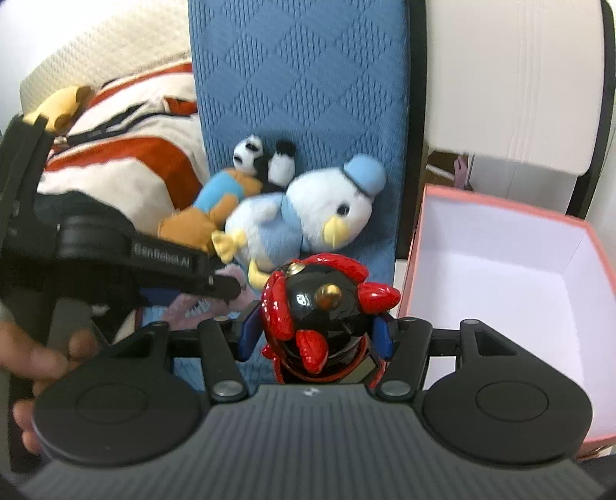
Operator: Which lies at the greater depth: the point at (x=514, y=86) or the point at (x=343, y=350)?
Robot: the point at (x=514, y=86)
Operator: How far is the point at (x=163, y=202) from me, looking through this camera (inches)?
Robot: about 17.7 in
Operator: Given 10 in, is the point at (x=321, y=99) nearer the camera than that? Reply YES or NO.
Robot: NO
